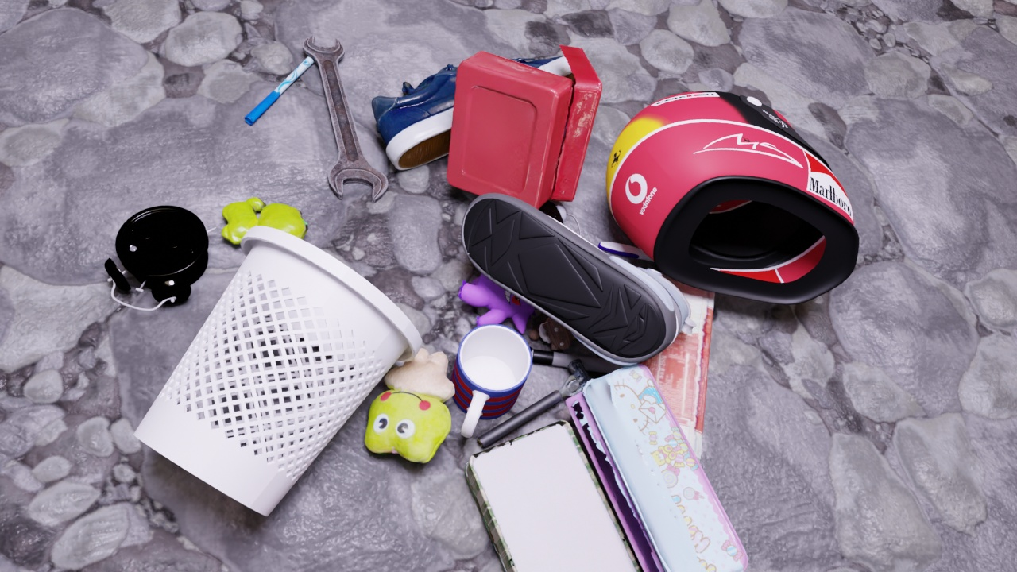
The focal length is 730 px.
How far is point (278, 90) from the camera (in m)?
0.93
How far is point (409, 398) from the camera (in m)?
0.70
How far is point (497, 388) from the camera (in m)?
0.70
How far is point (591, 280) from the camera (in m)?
0.74
